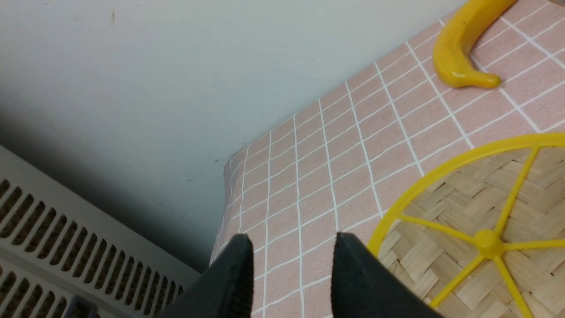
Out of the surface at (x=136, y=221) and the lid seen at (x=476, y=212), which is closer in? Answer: The lid seen at (x=476, y=212), it seems.
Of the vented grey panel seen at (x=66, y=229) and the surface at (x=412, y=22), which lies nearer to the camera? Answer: Pretty sure it's the surface at (x=412, y=22).
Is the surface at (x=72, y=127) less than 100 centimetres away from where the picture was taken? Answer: yep
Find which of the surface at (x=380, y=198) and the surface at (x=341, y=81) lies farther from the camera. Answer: The surface at (x=341, y=81) is the farther one.
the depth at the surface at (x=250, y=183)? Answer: About 54.7 centimetres.
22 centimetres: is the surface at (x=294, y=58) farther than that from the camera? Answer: yep
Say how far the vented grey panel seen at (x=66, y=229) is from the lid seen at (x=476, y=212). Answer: Just about 55.7 centimetres.
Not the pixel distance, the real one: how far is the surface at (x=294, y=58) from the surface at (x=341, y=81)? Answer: Around 7.6 centimetres, point to point.
